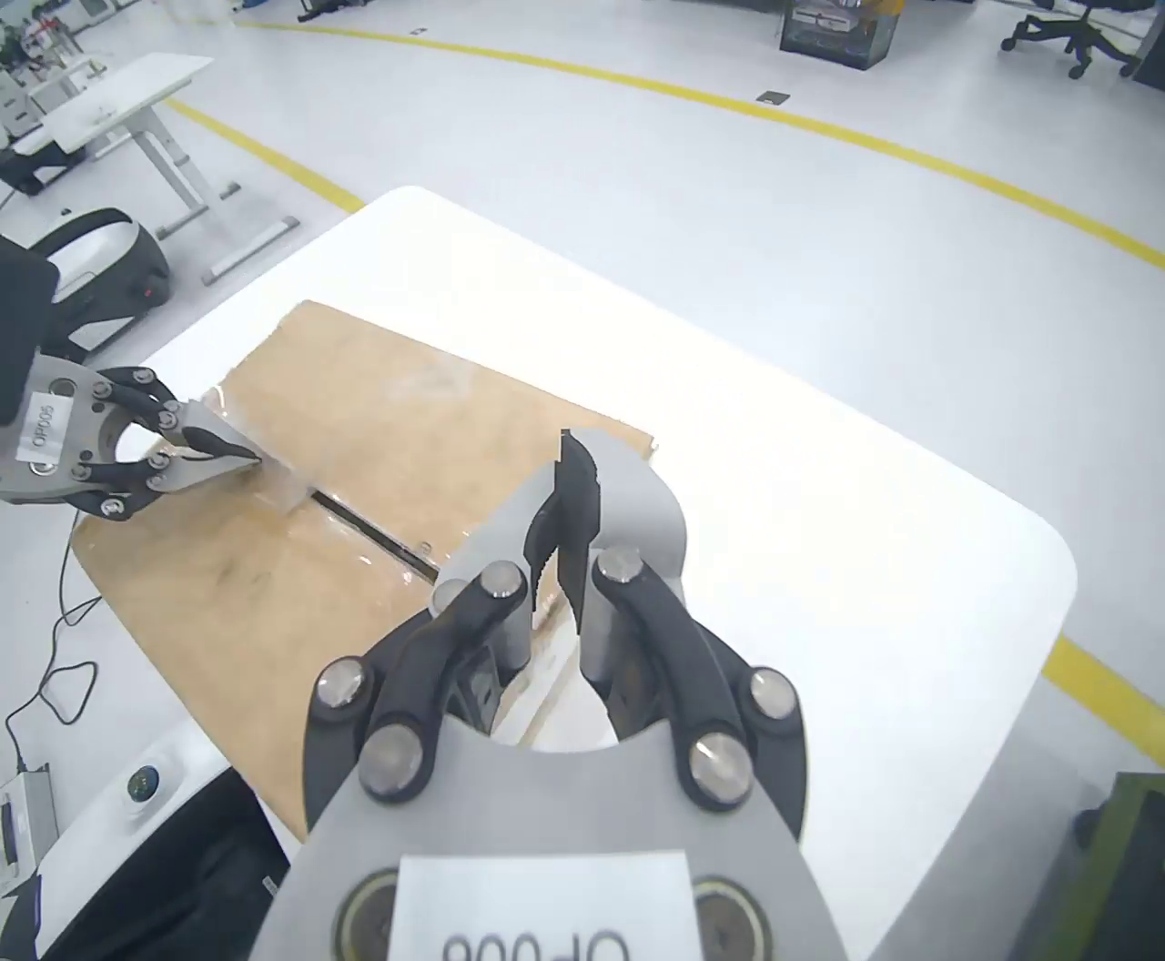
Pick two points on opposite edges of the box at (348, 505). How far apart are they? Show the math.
True size: about 24.2 cm
Edges: (178, 696), (475, 364)
Size in pixels = sqrt((475 - 178)^2 + (696 - 364)^2) = 445 px
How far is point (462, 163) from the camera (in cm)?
193.7
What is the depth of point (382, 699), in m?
0.065
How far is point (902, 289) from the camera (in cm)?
127.6
